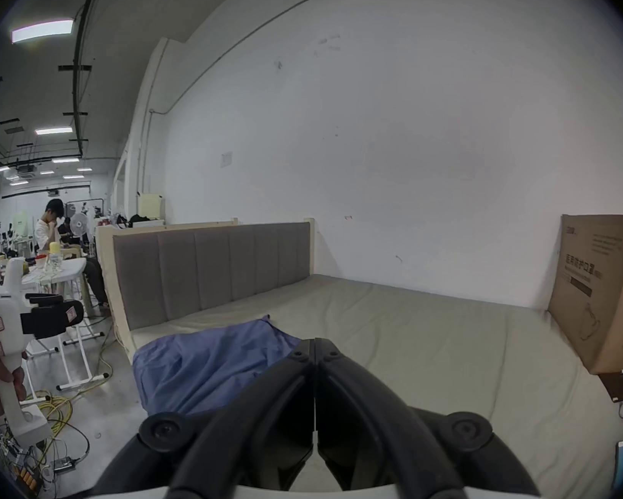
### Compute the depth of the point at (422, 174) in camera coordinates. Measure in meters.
About 1.023 m

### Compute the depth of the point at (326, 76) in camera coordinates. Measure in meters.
About 1.258 m

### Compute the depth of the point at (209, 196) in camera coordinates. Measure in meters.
About 2.249 m

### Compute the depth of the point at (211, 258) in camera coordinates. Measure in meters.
About 0.865 m

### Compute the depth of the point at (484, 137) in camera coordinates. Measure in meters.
About 0.779 m

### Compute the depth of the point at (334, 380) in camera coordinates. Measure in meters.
About 0.073 m

